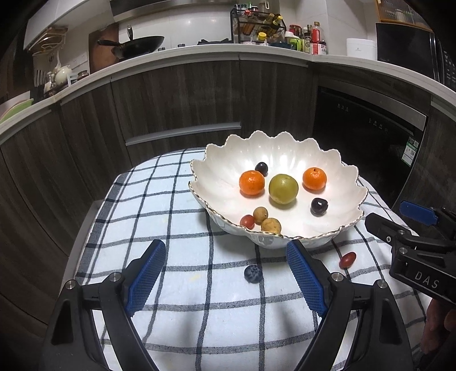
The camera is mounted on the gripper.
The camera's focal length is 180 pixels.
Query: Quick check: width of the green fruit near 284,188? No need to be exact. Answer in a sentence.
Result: The real-world width of the green fruit near 284,188 is close to 5 centimetres.
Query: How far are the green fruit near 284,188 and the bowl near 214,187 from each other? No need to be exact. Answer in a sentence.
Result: A straight line from the green fruit near 284,188 to the bowl near 214,187 would be 11 centimetres long.
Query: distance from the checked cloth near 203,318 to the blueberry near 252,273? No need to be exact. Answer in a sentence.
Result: The checked cloth near 203,318 and the blueberry near 252,273 are 8 centimetres apart.
